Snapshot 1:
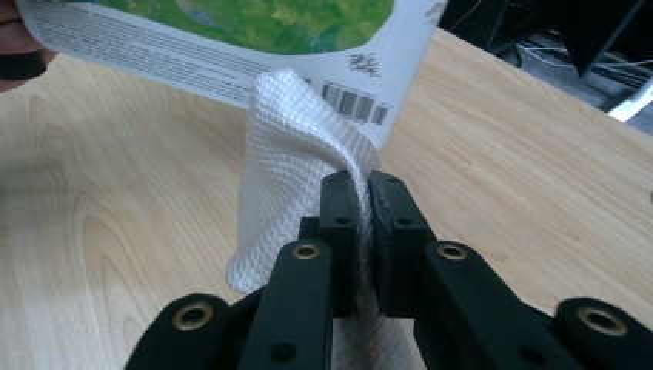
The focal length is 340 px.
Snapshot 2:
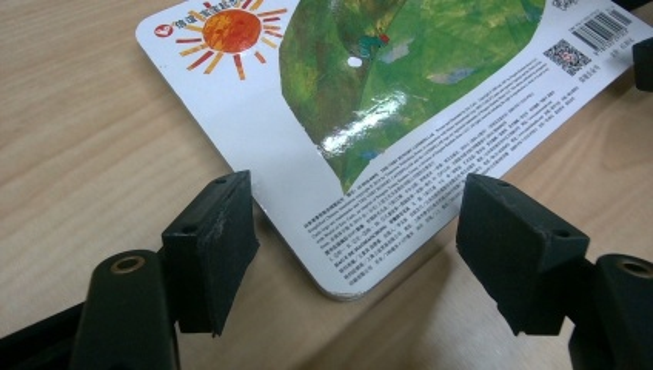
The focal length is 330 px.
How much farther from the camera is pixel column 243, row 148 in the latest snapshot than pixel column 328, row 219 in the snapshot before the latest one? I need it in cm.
2.3 cm.

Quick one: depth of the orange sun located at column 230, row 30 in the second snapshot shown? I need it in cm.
13.4 cm.

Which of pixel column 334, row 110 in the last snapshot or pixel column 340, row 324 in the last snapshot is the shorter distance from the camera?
Pixel column 340, row 324 in the last snapshot.

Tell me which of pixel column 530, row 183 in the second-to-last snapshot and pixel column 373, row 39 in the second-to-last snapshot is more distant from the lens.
Pixel column 530, row 183 in the second-to-last snapshot.

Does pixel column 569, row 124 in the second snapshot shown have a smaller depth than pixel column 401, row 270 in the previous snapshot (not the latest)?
Nope.

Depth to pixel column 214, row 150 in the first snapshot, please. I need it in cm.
29.2 cm.

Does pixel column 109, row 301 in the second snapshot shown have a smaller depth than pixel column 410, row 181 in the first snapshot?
Yep.

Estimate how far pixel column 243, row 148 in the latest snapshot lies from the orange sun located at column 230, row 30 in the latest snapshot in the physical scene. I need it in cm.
6.2 cm.

